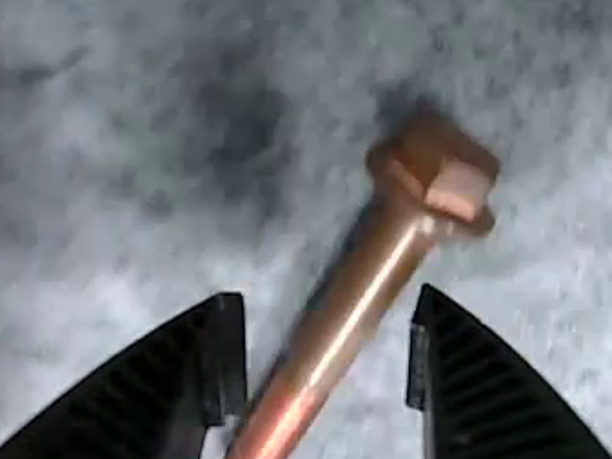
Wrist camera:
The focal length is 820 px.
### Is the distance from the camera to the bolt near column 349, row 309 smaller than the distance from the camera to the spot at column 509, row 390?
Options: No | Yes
No

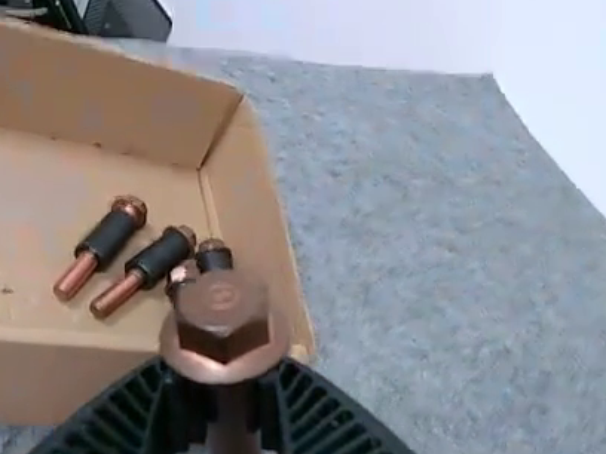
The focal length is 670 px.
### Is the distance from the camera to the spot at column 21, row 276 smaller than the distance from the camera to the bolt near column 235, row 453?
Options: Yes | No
No

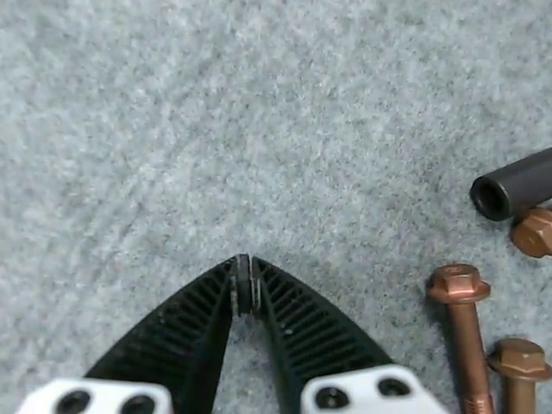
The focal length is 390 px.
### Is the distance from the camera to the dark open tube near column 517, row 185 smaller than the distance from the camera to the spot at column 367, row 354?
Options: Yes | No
No

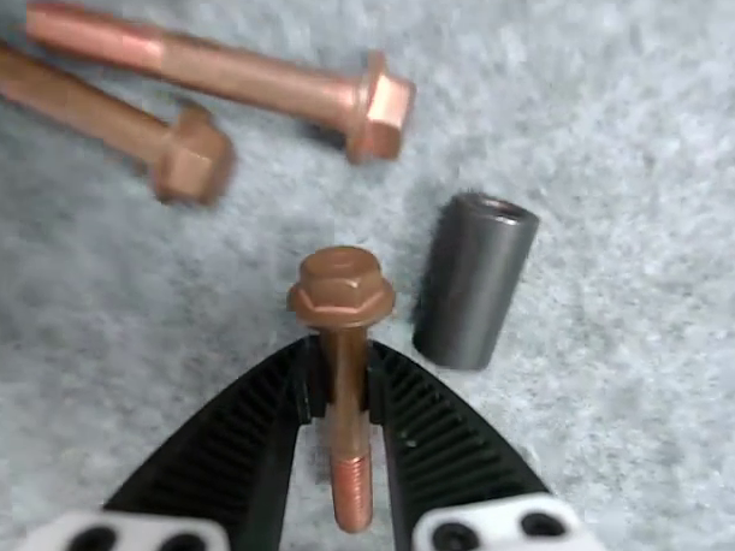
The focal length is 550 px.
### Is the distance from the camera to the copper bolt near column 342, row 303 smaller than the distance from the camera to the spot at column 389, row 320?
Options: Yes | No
Yes

